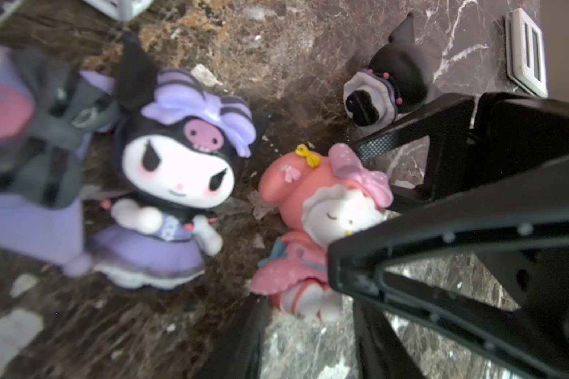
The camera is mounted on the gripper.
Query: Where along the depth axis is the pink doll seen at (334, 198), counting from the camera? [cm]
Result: The camera is separated from the pink doll by 8.5 centimetres.
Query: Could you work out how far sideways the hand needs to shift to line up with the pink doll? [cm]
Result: The left/right displacement of the pink doll relative to the tool tip is 0.8 centimetres to the right.
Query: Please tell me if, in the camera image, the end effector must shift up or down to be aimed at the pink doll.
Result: In image space, the end effector points at the pink doll after moving up.
